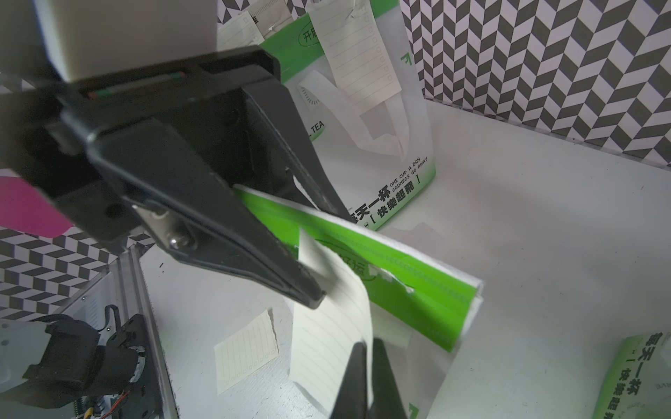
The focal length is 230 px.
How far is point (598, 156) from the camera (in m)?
0.36
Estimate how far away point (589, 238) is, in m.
0.31
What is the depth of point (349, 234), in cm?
9.2
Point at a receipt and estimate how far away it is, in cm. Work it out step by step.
Position in the image: (360, 51)
Endpoints: (328, 61), (382, 40)
Size in pixels = √((382 − 328)² + (61 − 40)²) = 58 px
Actual size ≈ 6.3 cm
Distance = focal length × actual size ÷ size in pixels = 230 × 6.3 ÷ 58 = 25.0 cm
